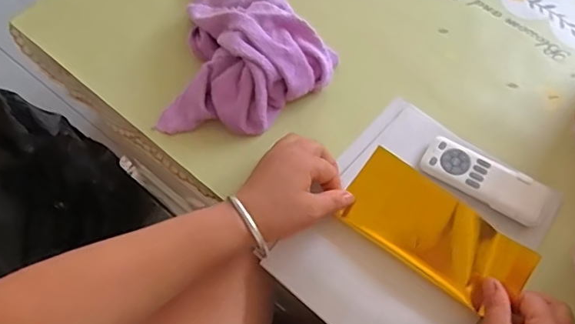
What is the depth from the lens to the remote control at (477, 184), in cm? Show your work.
Edges: (427, 148), (543, 210)
Physical span across the view ≈ 13.4 cm
Span in the image = √((543 - 427)² + (210 - 148)²) = 132 px
Focal length ≈ 500 px
Distance = focal length × physical span / span in the image = 500 × 13.4 / 132 = 50.8 cm
